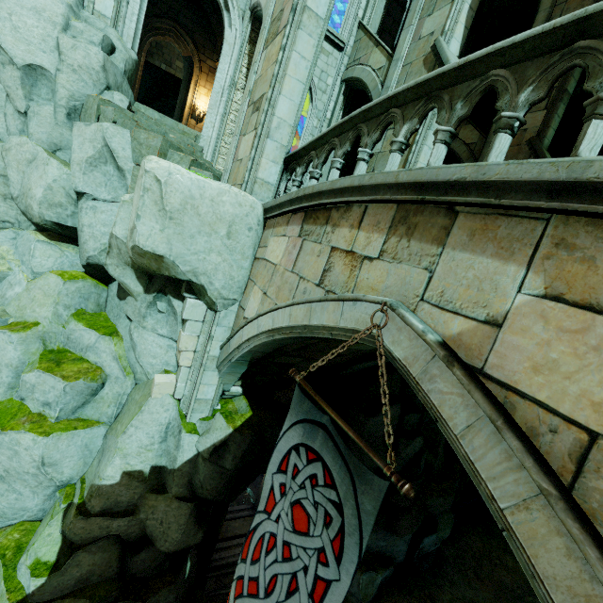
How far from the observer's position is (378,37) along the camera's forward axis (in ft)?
39.4

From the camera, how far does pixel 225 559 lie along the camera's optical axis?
10.2 metres

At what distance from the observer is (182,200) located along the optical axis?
5457 millimetres

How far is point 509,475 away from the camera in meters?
1.96

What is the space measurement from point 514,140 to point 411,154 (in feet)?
22.3

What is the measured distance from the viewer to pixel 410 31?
370 inches

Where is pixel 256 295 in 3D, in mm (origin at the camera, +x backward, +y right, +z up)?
(-6438, -956, 131)

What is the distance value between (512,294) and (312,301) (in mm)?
2456

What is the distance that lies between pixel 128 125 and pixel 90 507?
9.40 m

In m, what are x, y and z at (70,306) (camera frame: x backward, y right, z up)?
(-8.37, -6.42, -0.14)

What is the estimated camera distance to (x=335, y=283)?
414 centimetres

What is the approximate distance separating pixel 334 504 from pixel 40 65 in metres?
11.7

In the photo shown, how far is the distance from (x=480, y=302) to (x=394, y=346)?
851 millimetres

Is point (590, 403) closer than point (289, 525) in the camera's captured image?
Yes

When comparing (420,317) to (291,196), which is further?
(291,196)

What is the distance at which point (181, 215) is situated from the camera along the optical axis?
5547 mm

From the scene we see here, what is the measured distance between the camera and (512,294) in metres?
2.26

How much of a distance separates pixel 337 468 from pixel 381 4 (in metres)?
16.5

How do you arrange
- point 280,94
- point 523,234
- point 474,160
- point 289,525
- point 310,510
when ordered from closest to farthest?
point 523,234, point 310,510, point 289,525, point 280,94, point 474,160

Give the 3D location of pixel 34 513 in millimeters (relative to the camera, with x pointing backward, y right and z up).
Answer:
(-7785, -6897, -5486)

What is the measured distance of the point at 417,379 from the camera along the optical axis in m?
2.66

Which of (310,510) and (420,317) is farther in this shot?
(310,510)

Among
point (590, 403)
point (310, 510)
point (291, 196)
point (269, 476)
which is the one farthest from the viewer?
point (291, 196)
